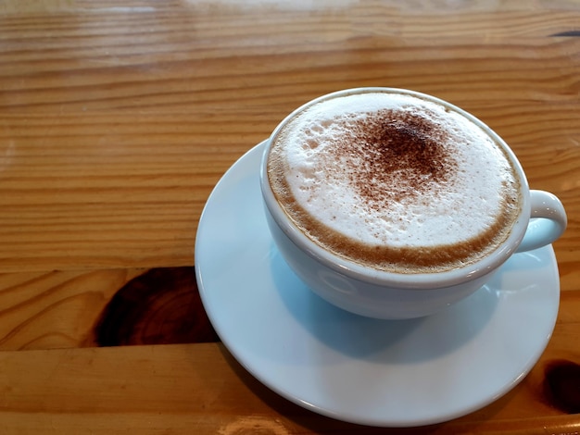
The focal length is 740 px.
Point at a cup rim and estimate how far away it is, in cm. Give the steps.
Position in the image: (384, 274)
Edge pixels: (261, 185), (521, 239)
Size in the image = √((521 − 261)² + (239 − 185)²) = 266 px
True size ≈ 10.3 cm
Distance = focal length × true size / size in the image = 740 × 10.3 / 266 = 28.7 cm
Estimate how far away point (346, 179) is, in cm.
31.4
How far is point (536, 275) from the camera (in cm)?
33.8
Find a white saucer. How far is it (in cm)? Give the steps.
Position in the image: (357, 343)
Edge pixels: (198, 279), (529, 368)
Size in the image = √((529 − 198)² + (368 − 279)²) = 343 px
True size ≈ 14.6 cm
Distance = focal length × true size / size in the image = 740 × 14.6 / 343 = 31.5 cm
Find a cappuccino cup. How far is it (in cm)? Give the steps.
Position in the image: (397, 202)
Edge pixels: (260, 174), (563, 229)
Size in the image = √((563 − 260)² + (229 − 174)²) = 308 px
True size ≈ 12.9 cm
Distance = focal length × true size / size in the image = 740 × 12.9 / 308 = 31.0 cm
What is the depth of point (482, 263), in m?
0.291
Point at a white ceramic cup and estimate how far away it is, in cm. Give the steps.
Position in the image: (397, 285)
Edge pixels: (283, 254), (563, 229)
Size in the image = √((563 − 283)² + (254 − 229)²) = 281 px
True size ≈ 11.3 cm
Distance = focal length × true size / size in the image = 740 × 11.3 / 281 = 29.8 cm
